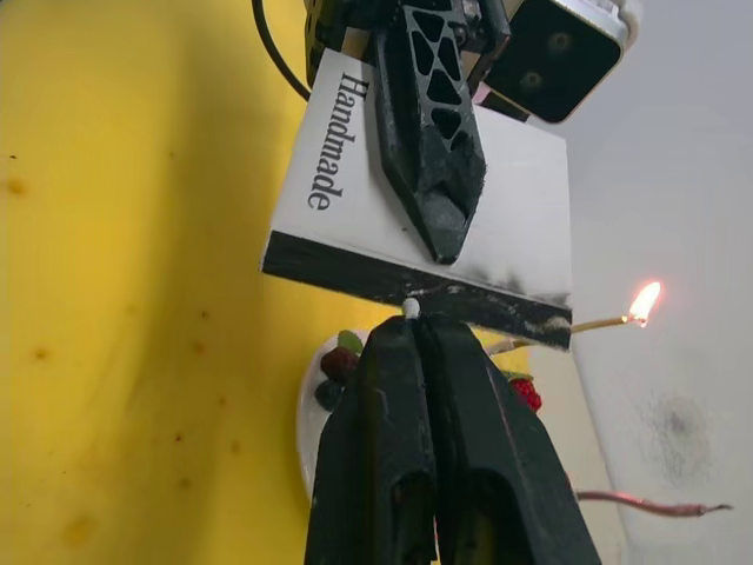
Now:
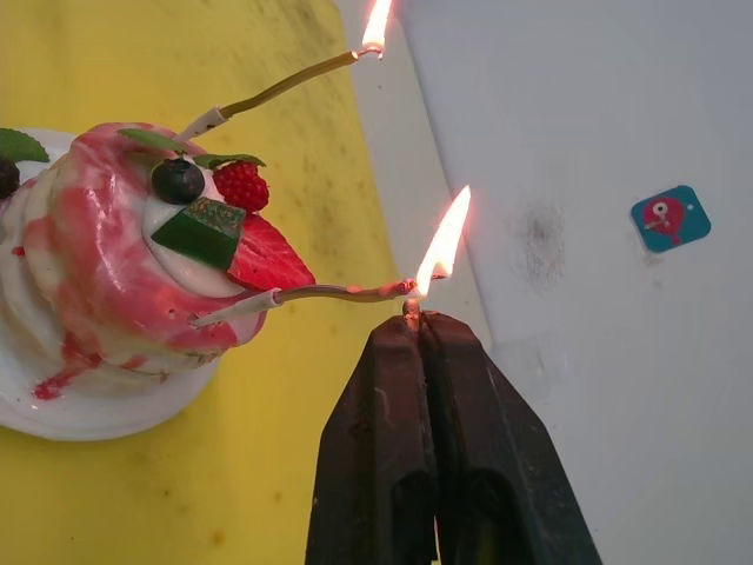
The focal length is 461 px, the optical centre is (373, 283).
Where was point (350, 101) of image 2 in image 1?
hidden
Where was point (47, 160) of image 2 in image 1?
hidden
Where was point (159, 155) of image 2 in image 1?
hidden
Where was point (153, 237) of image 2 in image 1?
hidden
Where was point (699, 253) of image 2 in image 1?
out of view
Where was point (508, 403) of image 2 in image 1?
on the gripper
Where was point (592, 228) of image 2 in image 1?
[740, 431]
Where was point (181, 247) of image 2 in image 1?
hidden
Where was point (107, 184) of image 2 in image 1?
hidden
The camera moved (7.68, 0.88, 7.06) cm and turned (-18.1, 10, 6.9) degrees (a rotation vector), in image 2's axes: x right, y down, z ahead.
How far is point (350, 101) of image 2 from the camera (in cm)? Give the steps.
In image 1: hidden, so can't triangulate
Estimated depth ≈ 46.2 cm
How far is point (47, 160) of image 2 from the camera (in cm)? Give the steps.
In image 1: hidden, so can't triangulate
Estimated depth ≈ 17.2 cm
